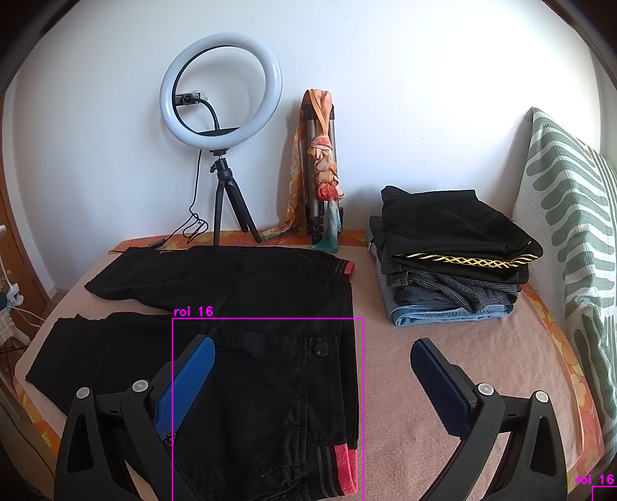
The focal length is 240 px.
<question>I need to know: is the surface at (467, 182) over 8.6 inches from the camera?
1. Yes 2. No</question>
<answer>1.</answer>
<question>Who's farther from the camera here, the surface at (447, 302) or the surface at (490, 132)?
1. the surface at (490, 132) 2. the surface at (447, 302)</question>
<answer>1.</answer>
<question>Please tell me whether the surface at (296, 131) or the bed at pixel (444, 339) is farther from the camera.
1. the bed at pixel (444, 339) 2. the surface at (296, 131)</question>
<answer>2.</answer>
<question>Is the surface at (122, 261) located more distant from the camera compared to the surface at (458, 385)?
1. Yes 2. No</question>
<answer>1.</answer>
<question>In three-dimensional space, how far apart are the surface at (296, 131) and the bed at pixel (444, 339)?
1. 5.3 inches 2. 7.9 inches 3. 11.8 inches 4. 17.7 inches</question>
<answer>4.</answer>
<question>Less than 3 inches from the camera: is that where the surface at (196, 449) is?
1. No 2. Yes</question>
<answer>1.</answer>
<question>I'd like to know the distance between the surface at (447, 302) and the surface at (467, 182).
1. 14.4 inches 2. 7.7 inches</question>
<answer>1.</answer>
